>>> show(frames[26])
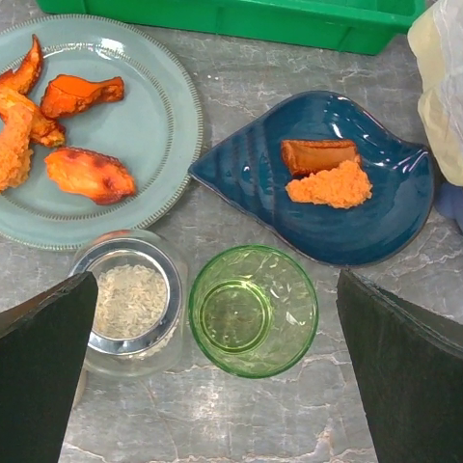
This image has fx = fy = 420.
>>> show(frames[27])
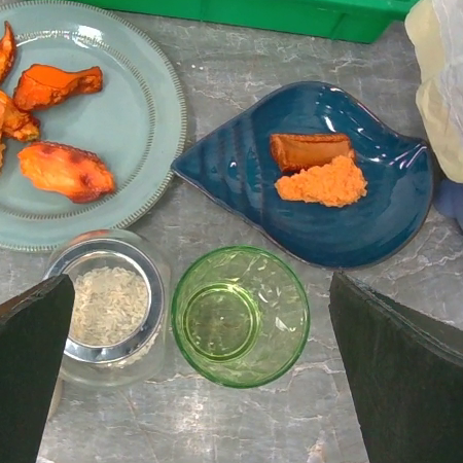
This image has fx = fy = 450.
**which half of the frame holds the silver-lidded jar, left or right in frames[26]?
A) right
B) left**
B

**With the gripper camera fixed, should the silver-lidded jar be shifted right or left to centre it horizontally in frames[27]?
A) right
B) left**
A

